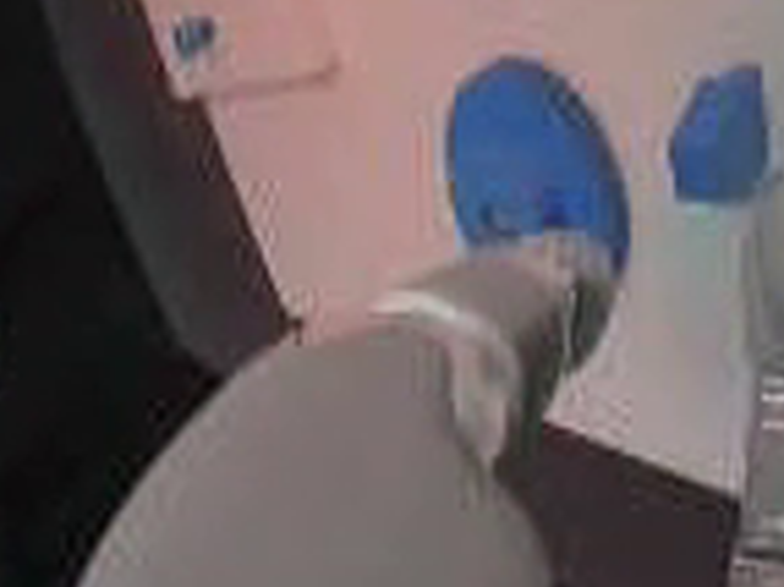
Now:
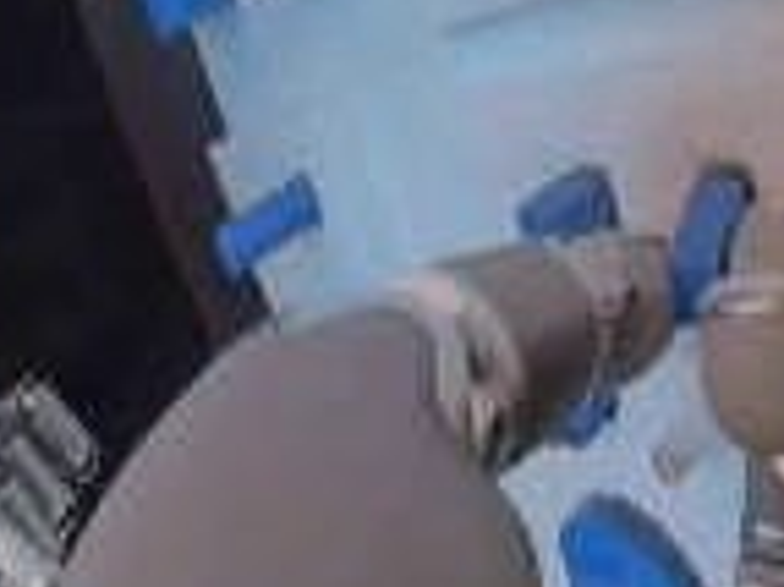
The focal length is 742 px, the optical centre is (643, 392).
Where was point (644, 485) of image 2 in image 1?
[536, 8]
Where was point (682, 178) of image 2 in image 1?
out of view
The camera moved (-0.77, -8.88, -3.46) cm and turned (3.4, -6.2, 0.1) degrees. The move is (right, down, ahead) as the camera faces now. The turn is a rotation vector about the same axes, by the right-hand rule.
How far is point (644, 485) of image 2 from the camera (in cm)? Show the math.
Match in image 1: (536, 8)
Lens distortion: too large to triangulate
Depth ≈ 21.8 cm
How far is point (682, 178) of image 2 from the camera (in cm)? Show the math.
Match in image 1: out of view, so can't triangulate
Depth ≈ 14.3 cm
